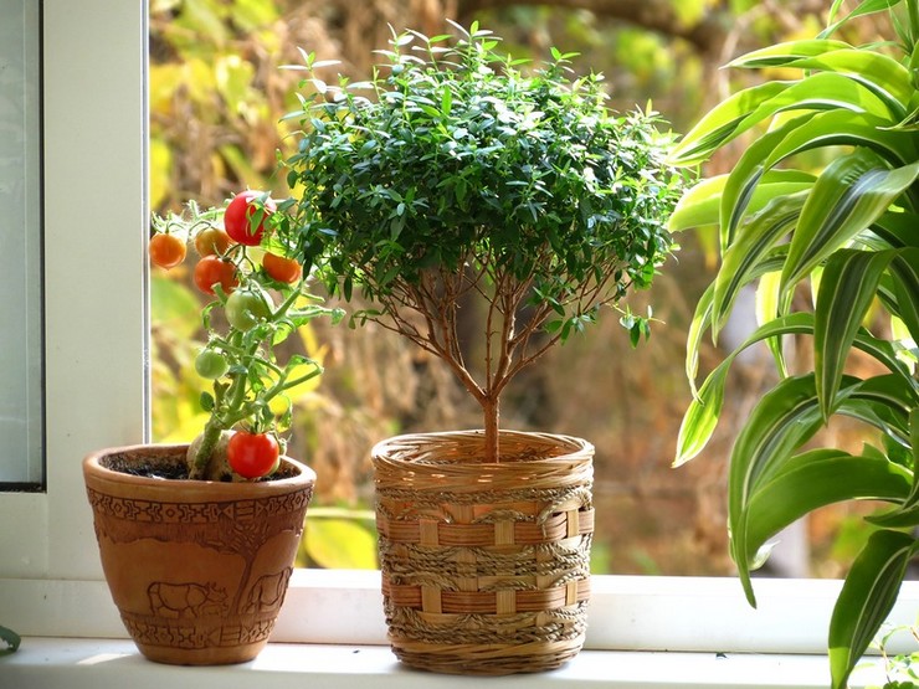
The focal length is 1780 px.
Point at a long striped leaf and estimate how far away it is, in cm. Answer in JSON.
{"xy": [718, 376], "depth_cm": 117.0}
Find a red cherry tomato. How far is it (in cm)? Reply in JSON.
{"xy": [247, 217], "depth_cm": 123.1}
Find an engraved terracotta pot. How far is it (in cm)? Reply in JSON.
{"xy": [195, 551], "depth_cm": 124.7}
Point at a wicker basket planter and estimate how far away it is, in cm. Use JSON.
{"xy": [484, 550], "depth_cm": 122.1}
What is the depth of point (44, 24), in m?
1.354
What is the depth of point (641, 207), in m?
1.194
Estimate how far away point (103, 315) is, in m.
1.368
